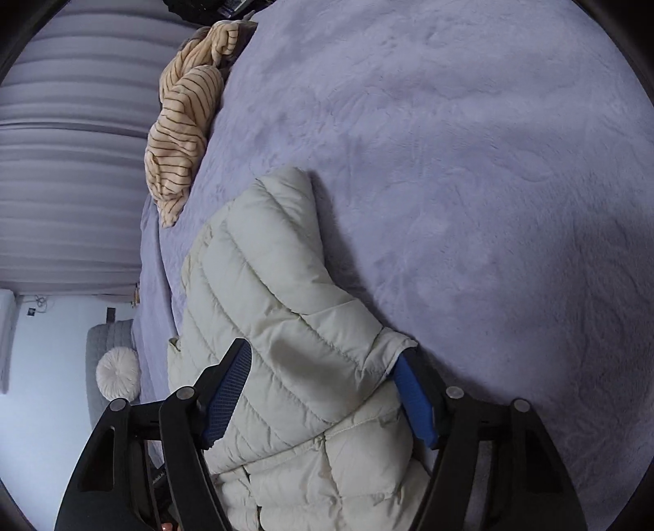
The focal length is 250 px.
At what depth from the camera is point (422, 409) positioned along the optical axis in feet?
0.234

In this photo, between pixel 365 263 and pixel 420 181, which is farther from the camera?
pixel 365 263

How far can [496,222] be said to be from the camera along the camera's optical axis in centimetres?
7.2

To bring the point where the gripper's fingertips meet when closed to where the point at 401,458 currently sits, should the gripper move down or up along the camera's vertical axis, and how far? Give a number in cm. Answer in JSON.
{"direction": "down", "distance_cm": 4.5}

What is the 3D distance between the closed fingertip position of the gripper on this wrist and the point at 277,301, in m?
0.034

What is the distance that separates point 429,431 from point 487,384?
30 millimetres

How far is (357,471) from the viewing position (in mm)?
89

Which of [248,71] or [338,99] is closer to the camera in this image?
[338,99]

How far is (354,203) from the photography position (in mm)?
127

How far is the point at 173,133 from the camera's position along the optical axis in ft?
1.128

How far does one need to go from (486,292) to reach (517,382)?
36 millimetres

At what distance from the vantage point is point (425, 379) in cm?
7.9

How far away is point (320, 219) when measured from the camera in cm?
14.7

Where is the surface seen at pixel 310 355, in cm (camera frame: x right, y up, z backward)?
(-0.5, -3.7, -11.5)

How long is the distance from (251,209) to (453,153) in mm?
115

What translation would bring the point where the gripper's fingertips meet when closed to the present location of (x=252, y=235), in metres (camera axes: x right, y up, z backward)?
(-0.041, 0.062, -0.013)

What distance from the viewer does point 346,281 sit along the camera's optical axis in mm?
130

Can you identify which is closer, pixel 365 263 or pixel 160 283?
pixel 365 263

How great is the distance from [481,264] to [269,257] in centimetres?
10.2

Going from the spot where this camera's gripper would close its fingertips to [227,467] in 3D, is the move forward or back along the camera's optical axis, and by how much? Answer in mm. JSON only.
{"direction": "forward", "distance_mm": 56}

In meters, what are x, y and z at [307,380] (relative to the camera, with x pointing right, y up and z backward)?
(-0.006, -0.049, -0.114)

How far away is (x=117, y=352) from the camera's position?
1.157 m

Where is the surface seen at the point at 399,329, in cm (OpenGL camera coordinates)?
(3.5, -2.2, -10.4)

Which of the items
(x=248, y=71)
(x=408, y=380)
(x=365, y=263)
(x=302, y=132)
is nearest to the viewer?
(x=408, y=380)

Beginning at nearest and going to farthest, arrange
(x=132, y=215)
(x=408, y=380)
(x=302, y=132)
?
(x=408, y=380)
(x=302, y=132)
(x=132, y=215)

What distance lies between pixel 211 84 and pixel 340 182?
1.461ft

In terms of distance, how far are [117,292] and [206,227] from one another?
2.379 m
